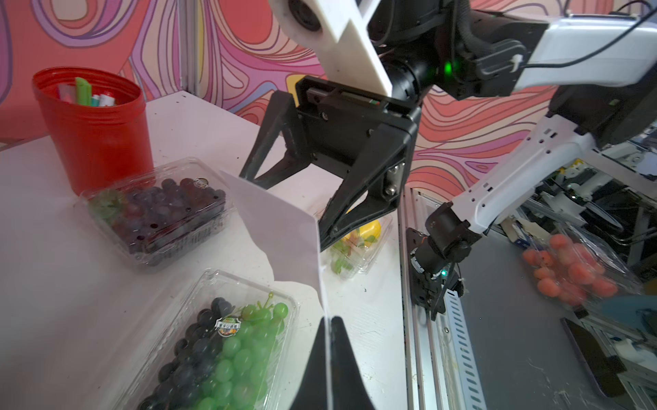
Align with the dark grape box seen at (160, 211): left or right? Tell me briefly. Looks like left.
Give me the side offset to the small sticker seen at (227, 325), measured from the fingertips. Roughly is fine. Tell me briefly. About 5 inches left.
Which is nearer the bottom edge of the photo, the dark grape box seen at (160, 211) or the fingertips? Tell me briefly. The fingertips are closer to the bottom edge than the dark grape box seen at (160, 211).
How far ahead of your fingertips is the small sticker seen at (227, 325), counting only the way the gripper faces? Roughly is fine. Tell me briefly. About 4 inches, forward only.
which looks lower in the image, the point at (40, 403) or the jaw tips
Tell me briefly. In the image, the point at (40, 403) appears lower than the jaw tips.
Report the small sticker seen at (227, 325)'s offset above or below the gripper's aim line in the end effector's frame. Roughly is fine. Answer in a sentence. Move the gripper 6 inches down.
